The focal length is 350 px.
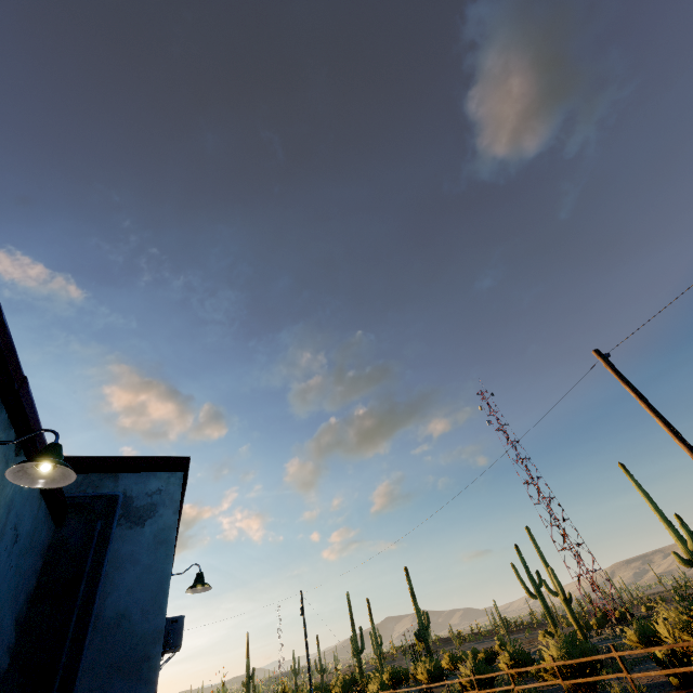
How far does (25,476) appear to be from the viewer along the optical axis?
2898 mm

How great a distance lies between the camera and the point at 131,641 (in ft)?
14.7

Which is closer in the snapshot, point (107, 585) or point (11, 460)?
point (11, 460)

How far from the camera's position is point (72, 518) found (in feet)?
16.9

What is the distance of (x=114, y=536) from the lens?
5.17m

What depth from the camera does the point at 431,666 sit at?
28.2m

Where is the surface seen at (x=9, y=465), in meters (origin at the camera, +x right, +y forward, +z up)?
(-3.31, 3.40, -1.16)

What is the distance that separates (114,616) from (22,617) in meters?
0.99

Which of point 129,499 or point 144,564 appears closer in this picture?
point 144,564

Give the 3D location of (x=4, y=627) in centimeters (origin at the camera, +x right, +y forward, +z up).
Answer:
(-373, 378, -306)

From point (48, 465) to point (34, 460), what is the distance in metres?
0.20

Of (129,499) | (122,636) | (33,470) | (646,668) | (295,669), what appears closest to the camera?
(33,470)

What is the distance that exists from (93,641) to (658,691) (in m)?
14.1

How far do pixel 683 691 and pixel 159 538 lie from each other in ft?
44.0

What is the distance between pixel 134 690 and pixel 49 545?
2.20 metres

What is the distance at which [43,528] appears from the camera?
179 inches

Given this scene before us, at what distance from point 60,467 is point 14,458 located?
1.06 metres

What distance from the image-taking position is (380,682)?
23234 mm

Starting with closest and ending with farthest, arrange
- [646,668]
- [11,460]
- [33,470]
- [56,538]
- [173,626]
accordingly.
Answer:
1. [33,470]
2. [11,460]
3. [56,538]
4. [173,626]
5. [646,668]

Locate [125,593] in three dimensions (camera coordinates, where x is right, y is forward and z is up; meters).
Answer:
(-3.05, 4.77, -3.41)

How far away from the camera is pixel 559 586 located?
3262cm

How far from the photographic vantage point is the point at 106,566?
490cm

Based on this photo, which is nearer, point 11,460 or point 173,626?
point 11,460
